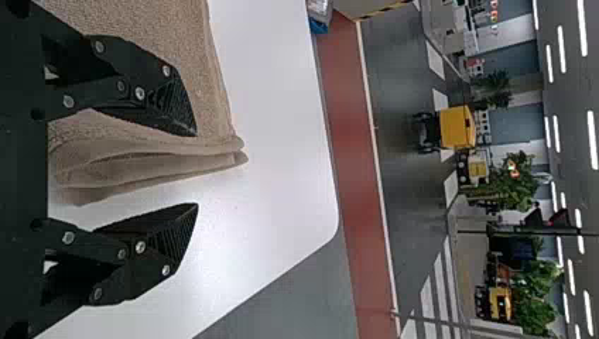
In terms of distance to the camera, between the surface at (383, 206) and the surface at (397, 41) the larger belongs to the surface at (397, 41).
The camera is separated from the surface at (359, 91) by two hundred eighty-seven centimetres.
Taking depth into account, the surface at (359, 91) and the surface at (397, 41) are one hundred ninety-four centimetres apart.
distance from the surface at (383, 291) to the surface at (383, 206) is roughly eighty-two centimetres
